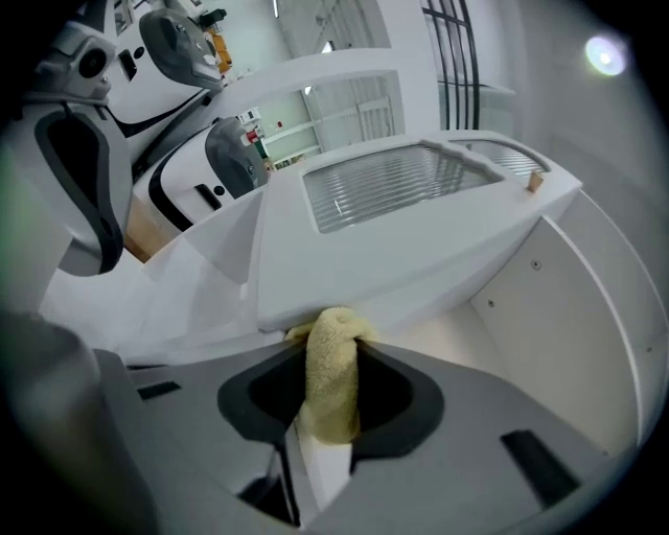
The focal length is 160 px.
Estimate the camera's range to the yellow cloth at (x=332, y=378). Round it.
I'd say 0.08 m.
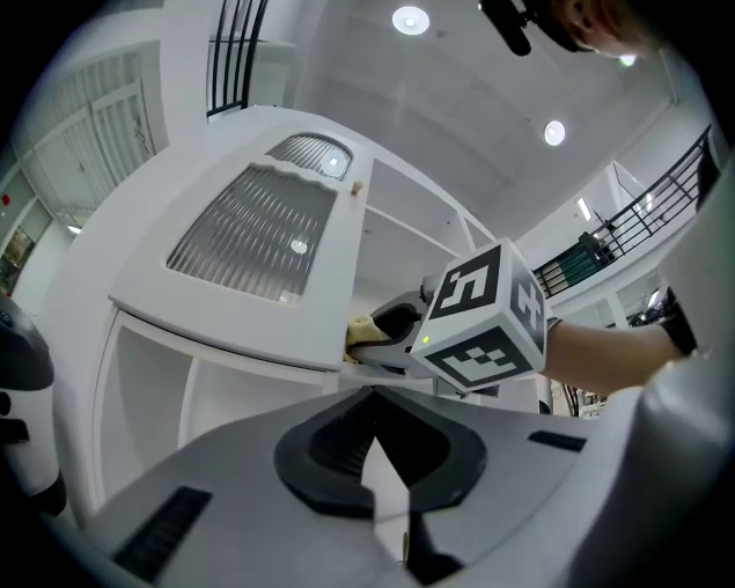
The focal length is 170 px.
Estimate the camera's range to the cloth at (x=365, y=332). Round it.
I'd say 0.20 m.
